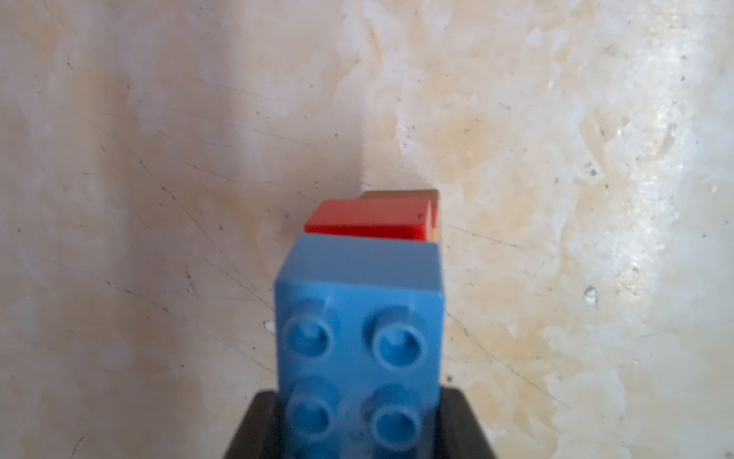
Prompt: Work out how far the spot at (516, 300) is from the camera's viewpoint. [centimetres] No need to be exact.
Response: About 20 cm.

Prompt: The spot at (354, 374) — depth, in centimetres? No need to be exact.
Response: Around 9 cm.

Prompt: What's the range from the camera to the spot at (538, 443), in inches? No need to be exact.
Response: 9 in, roughly.

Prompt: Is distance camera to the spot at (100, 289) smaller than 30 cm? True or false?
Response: true

